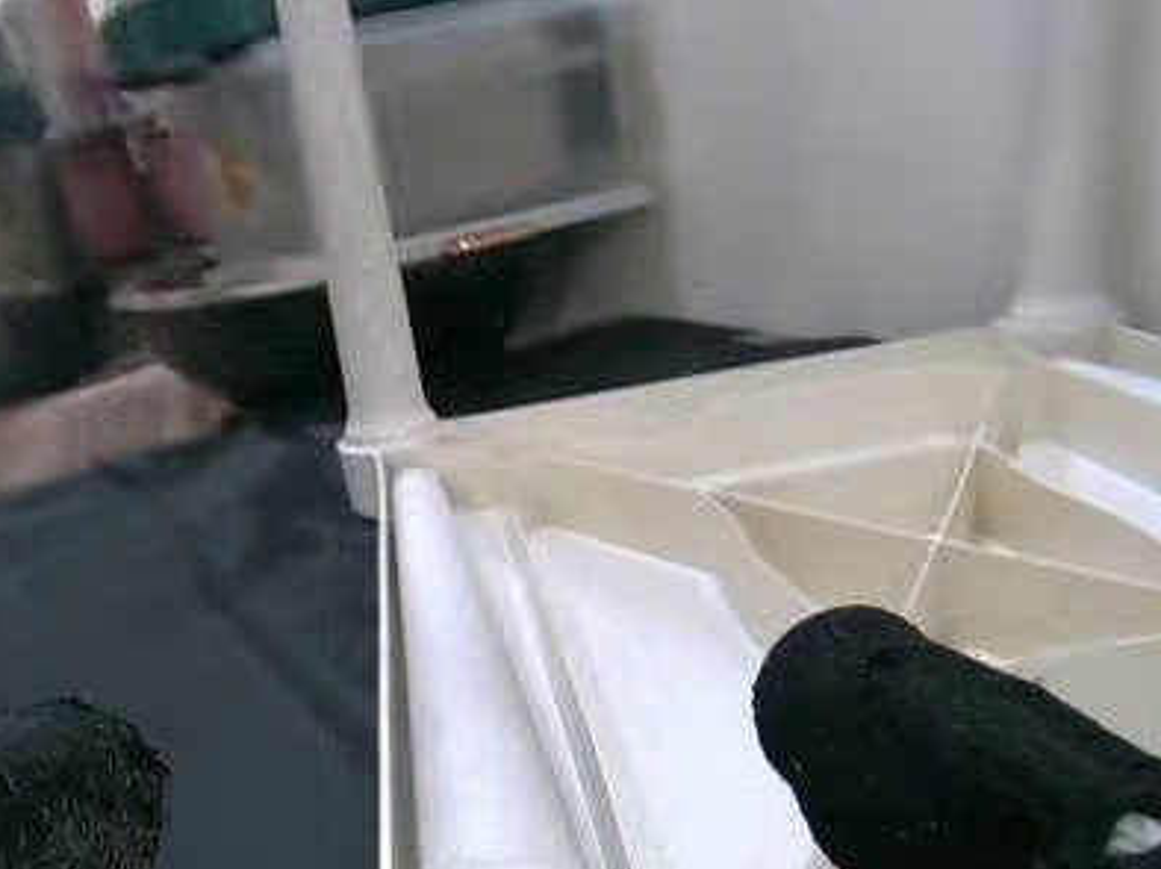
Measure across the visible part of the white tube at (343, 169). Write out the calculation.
Physical size ≈ 3.2 cm
Opposite edges: (307, 176), (377, 164)
Apparent size = sqrt((377 - 307)^2 + (176 - 164)^2) = 71 px
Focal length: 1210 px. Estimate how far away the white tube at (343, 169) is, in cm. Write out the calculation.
Depth = focal length * physical size / apparent size = 1210 * 3.2 / 71 = 54.5 cm
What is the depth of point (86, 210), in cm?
107.5
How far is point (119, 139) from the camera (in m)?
1.086
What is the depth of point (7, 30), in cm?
100.5
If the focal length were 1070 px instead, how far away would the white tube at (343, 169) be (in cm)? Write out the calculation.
Depth = focal length * physical size / apparent size = 1070 * 3.2 / 71 = 48.2 cm
